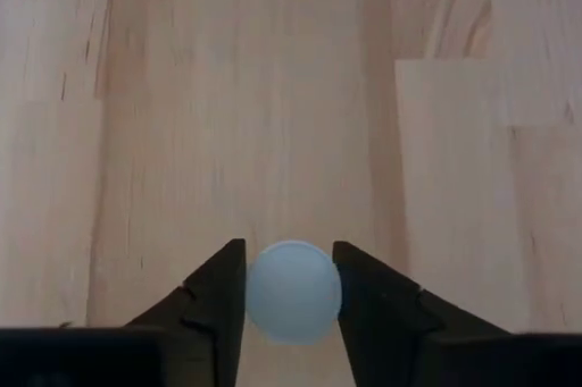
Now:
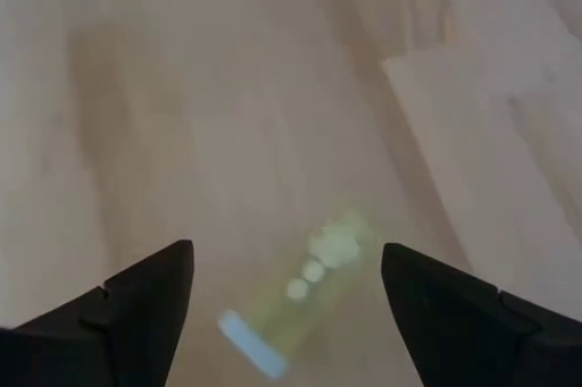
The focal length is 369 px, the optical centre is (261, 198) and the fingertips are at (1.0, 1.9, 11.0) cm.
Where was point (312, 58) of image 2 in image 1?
[328, 42]
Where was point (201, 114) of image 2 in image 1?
[213, 71]
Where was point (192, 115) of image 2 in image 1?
[204, 70]
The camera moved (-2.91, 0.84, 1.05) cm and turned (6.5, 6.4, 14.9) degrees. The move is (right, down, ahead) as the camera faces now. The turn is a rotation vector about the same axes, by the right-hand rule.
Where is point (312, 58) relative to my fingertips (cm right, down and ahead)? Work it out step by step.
Match in image 1: (328, 42)
Lens distortion: small
With the camera's turn undone = (328, 42) rotated by (-6.5, -6.4, -14.9) degrees = (250, 84)
Shift in x = 250 − 312 = -62 px
Pixels from centre = 250 − 261 = -11 px
Depth = (focal length × move right − pixels from centre × move ahead) ÷ shift = (369 × (-2.91) − (-11) × 1.05) ÷ (-62) = (-1073.79 − (-11.55)) ÷ (-62) = -1062.24 ÷ (-62) = 17.1 cm
Right of the camera = (x − centre x) × depth ÷ focal length = (312 − 261) × 17.1 ÷ 369 = 2.4 cm
Down from the camera = (y − centre y) × depth ÷ focal length = (58 − 198) × 17.1 ÷ 369 = -6.5 cm
Offset = (right, down, depth) − fingertips = (2.4, -6.5, 17.1) − (1.0, 1.9, 11.0) = (1.4, -8.4, 6.1) cm
Between the fingers? no
